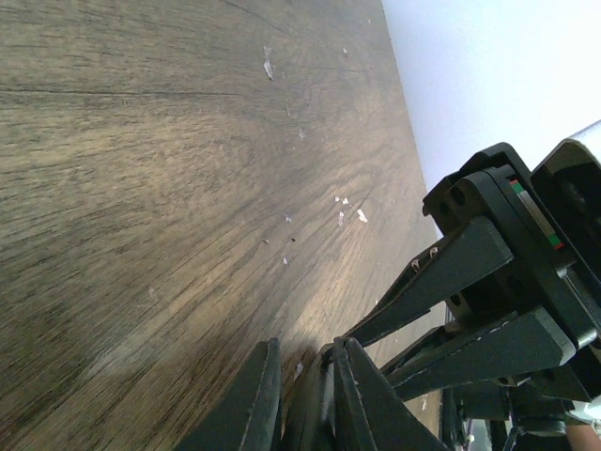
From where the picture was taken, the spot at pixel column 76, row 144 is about 96 millimeters away.
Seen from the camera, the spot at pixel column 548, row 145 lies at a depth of 635 millimeters.
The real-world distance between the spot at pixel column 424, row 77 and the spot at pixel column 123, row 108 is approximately 654 millimeters.
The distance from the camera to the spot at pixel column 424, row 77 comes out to 658 millimeters.
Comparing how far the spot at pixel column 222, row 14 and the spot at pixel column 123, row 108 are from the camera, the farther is the spot at pixel column 222, row 14.
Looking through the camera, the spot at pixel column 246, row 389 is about 65 millimeters away.
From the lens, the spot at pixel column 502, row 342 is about 125 millimeters away.
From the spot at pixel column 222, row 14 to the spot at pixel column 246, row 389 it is 168 millimeters.
